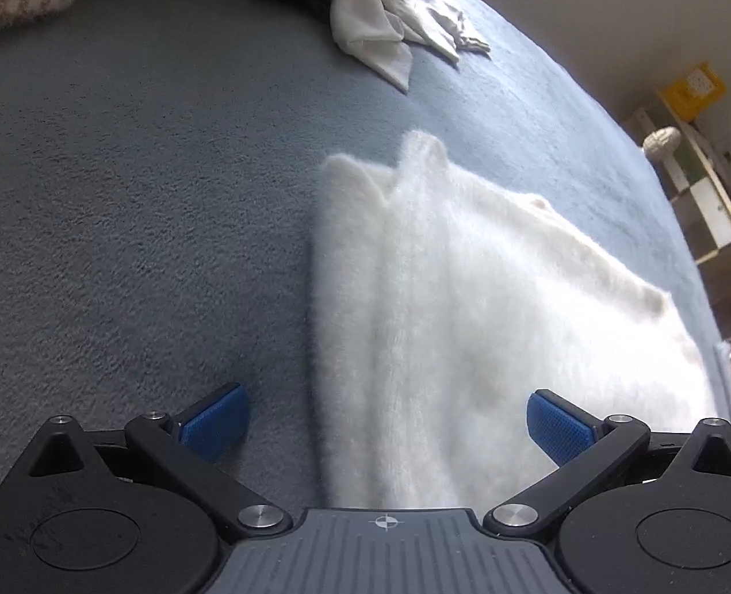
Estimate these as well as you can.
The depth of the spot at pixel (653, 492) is 6 cm.
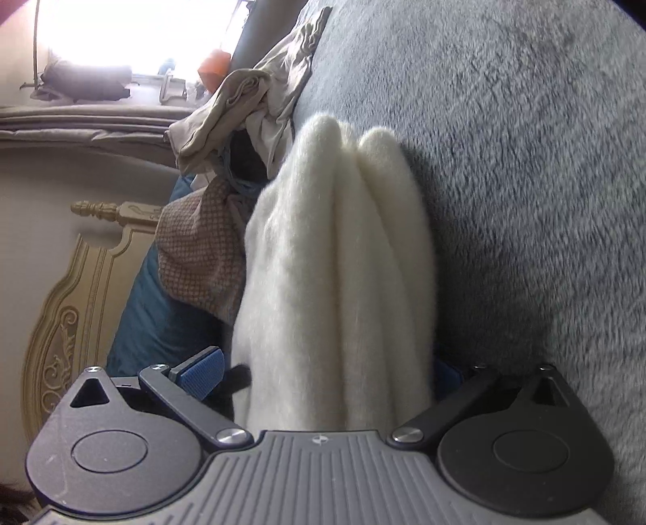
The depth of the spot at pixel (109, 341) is 100 cm.
